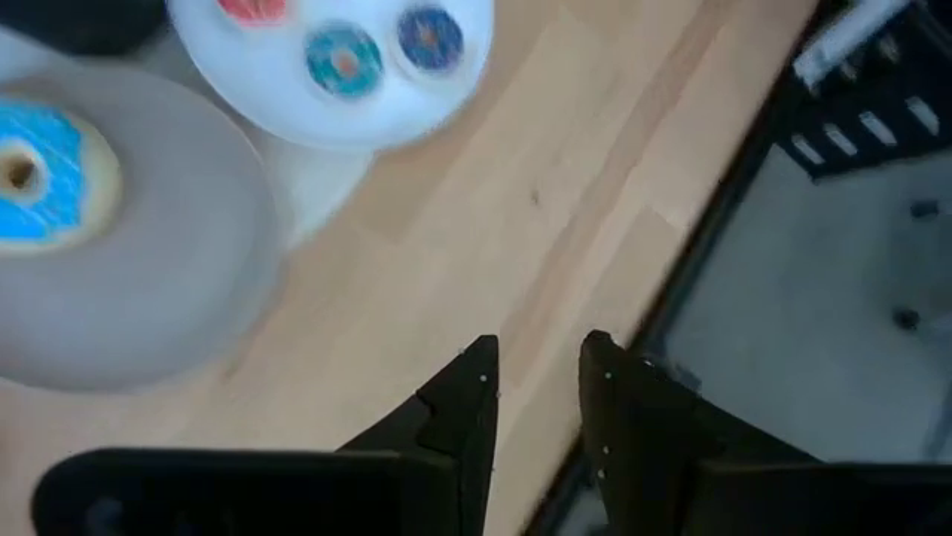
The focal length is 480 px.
> Determine whether the light blue donut at <34, 125> is within 30 inches of the end-effector fingertips. True or false?
true
> Sideways move to line up with the grey plate at <127, 307>, please. Report lengths in inches.
left: 8.7 inches
> distance from camera to the grey plate at <127, 307>? Report lengths in inches.
11.2 inches
